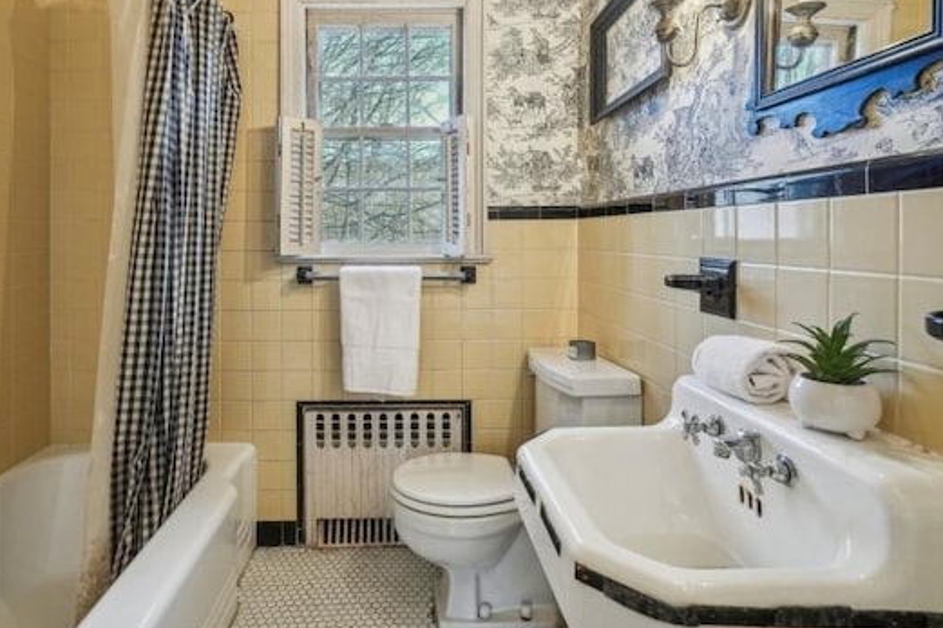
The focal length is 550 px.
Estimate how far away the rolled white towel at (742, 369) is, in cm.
95.1
